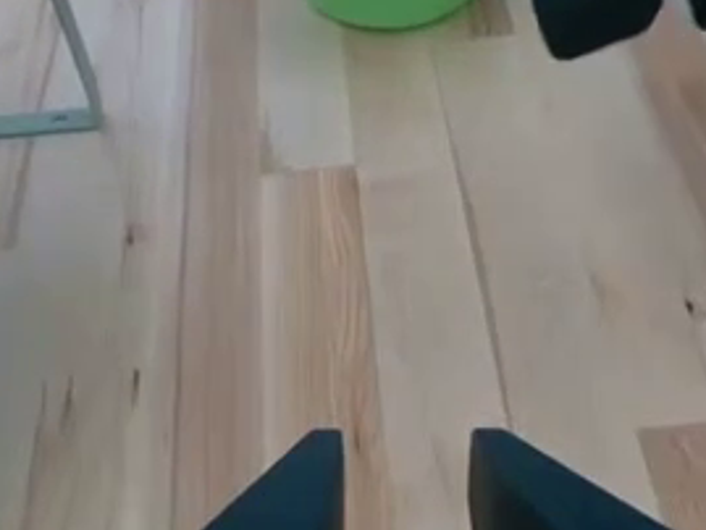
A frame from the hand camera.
Prompt: Tell which is farther away: point (492, 484) or point (552, 72).
Response: point (552, 72)

Prompt: What depth would a depth sensor at the camera report for point (211, 352) (mm)?
Response: ~331 millimetres

Prompt: If I'm looking through this camera, how far away is point (644, 137) (mm)?
Response: ~385 millimetres

Prompt: nearer the camera? point (397, 421) or point (337, 195)
Response: point (397, 421)

Prompt: Camera distance of point (93, 313) (mm)?
Response: ~349 millimetres

Prompt: How far is point (397, 421) from point (552, 72) (mm)?
Response: ~204 millimetres

